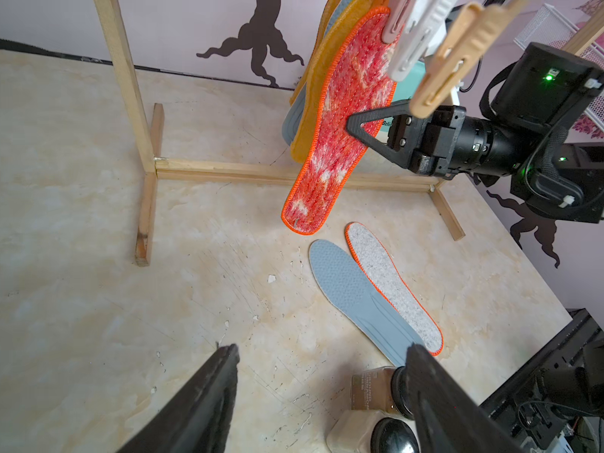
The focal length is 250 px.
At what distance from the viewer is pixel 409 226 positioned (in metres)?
0.531

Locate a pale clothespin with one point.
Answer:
[409, 35]

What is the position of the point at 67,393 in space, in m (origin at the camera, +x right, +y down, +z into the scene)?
(-0.219, 0.145, 0.257)

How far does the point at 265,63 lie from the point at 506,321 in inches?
29.55

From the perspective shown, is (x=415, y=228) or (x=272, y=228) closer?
(x=272, y=228)

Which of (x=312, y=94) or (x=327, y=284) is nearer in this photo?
(x=312, y=94)

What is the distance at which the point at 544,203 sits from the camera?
9.62 inches

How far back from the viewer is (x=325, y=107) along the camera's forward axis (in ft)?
0.827

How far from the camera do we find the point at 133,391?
27.2 centimetres

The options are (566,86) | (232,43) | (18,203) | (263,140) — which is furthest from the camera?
(232,43)

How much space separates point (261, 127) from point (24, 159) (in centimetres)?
34.8

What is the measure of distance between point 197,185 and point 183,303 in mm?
175

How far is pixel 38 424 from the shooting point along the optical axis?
243mm

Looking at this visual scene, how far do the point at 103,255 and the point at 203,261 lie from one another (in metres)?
0.110

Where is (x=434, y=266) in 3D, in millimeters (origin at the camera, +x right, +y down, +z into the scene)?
(267, 74, 495)

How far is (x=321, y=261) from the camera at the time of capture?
1.354 feet

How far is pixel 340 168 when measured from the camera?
0.288 metres

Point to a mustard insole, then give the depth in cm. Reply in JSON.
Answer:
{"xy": [311, 117], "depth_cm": 26.2}

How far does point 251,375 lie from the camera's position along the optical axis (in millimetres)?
309
